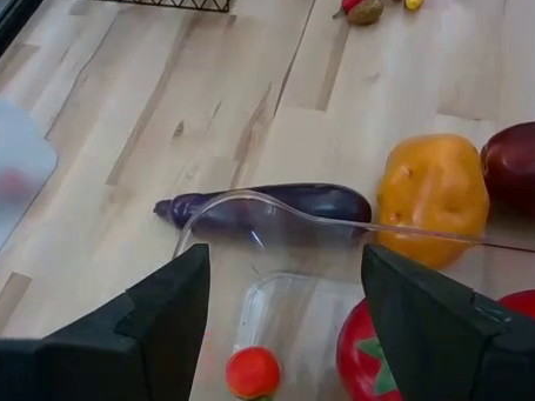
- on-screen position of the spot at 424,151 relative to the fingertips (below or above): above
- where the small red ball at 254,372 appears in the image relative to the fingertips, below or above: below
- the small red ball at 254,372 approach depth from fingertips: 7.7 cm
